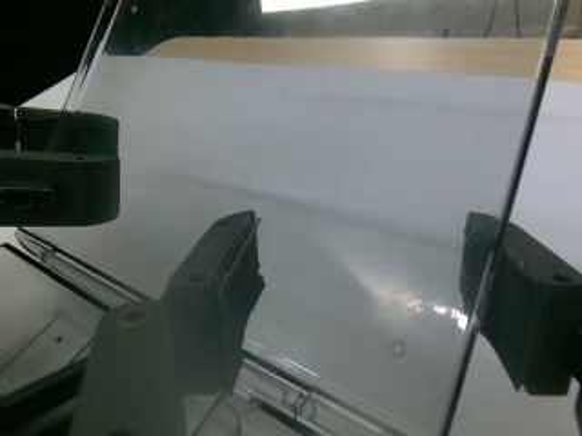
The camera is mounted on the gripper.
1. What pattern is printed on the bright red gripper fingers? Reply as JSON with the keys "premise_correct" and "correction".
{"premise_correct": false, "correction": "The gripper fingers are dark grey or black, not bright red."}
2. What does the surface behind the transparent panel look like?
It is a plain, pale white or grey surface with a light wood-coloured strip along its far side.
3. From the camera, how far is the lid near (324, 155)?
Roughly 9.0 inches.
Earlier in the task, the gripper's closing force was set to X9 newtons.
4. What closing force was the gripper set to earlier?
The gripper's closing force was set to X9 newtons.
5. How far does the surface at (75, 131) lie from the point of view of this shot?
The depth is 7.2 inches.
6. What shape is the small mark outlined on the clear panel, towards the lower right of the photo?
A small circle
7. I'd like the distance from the camera to the surface at (313, 137).
Close to 9.6 inches.
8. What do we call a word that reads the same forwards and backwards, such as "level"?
A word that reads the same in both directions is called a palindrome.
